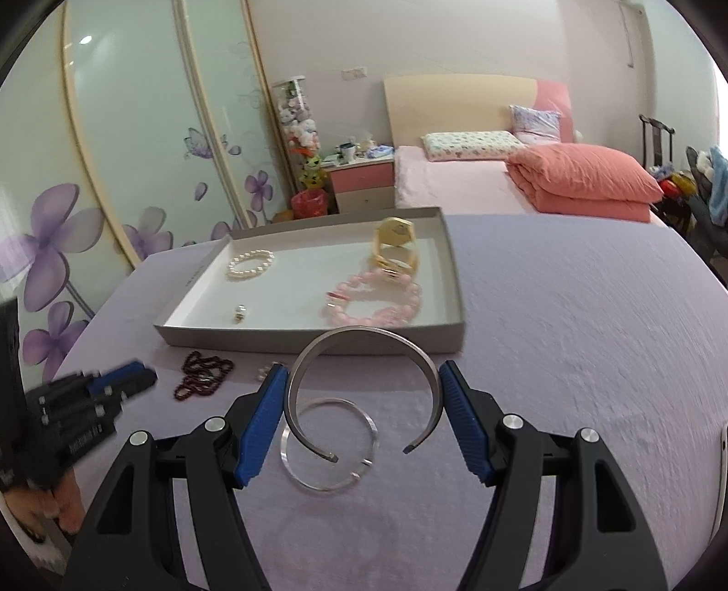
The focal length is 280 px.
nearer item, the yellow watch seen at (396, 248) vs the spot at (341, 436): the spot at (341, 436)
estimated depth of the orange quilt seen at (589, 179): 773 millimeters
the spot at (489, 178) vs the tray seen at (296, 303) nearer: the tray seen at (296, 303)
camera-nearest of the spot at (400, 310) and the spot at (531, 223): the spot at (400, 310)
farther object (the spot at (121, 276) | the spot at (418, 81)): the spot at (418, 81)
the spot at (422, 208) depth: 352 millimeters
distance between the orange quilt seen at (589, 179) and the yellow watch seen at (396, 248): 1032 millimeters
